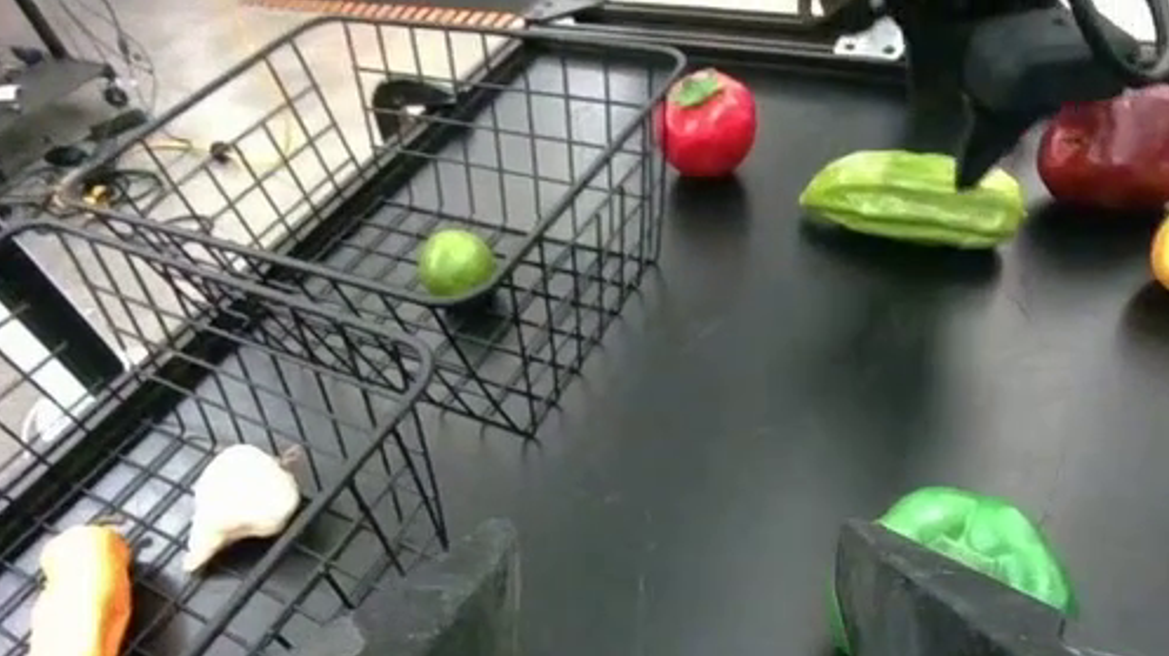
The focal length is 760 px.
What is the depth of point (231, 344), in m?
0.494
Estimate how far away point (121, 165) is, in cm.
278.6
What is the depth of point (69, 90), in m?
2.937
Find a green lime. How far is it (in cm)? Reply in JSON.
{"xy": [455, 266], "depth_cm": 45.3}
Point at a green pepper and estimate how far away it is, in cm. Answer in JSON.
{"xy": [883, 191], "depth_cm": 44.4}
